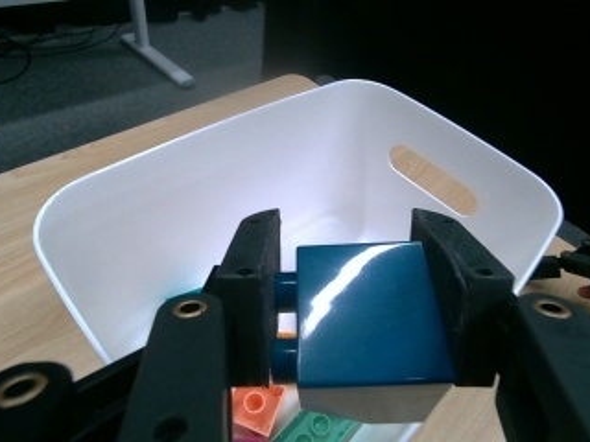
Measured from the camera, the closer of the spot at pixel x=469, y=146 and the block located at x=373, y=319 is the block located at x=373, y=319.
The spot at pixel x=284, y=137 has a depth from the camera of 295 mm.
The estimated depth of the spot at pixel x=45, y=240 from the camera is 176 mm.
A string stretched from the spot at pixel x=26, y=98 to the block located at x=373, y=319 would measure 1795 mm.
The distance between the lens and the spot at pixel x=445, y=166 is 302 mm.
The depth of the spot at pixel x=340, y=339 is 84 mm.
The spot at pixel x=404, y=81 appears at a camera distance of 939 mm.
